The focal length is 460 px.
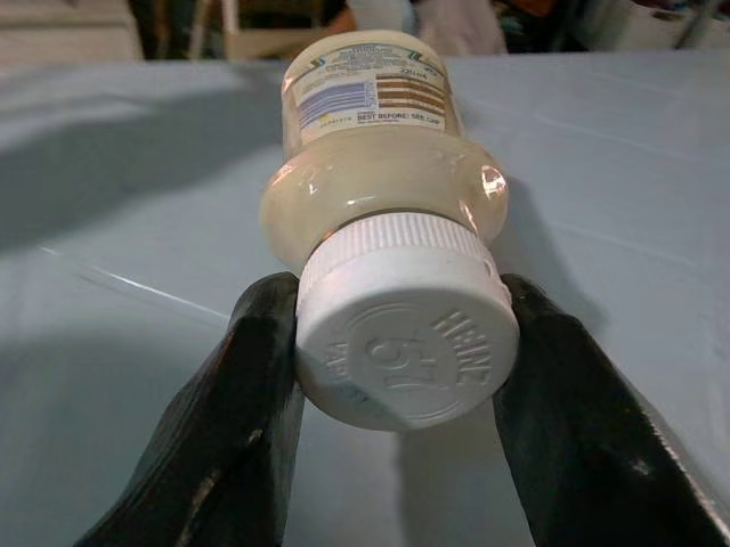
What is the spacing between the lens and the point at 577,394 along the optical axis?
63 mm

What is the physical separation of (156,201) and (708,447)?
228mm

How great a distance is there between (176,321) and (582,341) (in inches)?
5.34

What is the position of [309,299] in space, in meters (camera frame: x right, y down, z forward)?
(-0.009, 0.005, 0.077)

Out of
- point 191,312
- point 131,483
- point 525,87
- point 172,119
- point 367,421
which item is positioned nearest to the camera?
point 131,483

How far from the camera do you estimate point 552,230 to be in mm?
213

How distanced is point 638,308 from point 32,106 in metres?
0.313

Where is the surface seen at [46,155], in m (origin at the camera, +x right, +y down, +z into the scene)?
(-0.154, -0.055, 0.224)

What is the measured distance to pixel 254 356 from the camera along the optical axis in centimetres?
6.8

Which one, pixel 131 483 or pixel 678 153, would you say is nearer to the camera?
pixel 131 483

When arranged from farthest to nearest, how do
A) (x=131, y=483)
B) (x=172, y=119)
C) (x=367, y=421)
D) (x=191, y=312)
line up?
(x=172, y=119)
(x=191, y=312)
(x=367, y=421)
(x=131, y=483)

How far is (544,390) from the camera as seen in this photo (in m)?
0.068

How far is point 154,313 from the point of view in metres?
0.164

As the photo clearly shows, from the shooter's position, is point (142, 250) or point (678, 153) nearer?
point (142, 250)

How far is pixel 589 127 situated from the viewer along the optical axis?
29.1 cm

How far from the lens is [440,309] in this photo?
2.81 inches

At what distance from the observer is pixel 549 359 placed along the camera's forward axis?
0.224 ft

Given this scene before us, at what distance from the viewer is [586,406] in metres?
0.062

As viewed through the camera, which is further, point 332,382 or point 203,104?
point 203,104

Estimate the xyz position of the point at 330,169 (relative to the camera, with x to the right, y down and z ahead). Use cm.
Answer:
(-0.7, -2.0, 9.2)

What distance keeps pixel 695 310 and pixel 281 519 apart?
0.188 m

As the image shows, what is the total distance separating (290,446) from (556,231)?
17.8 cm

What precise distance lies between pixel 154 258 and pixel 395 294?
0.143 m
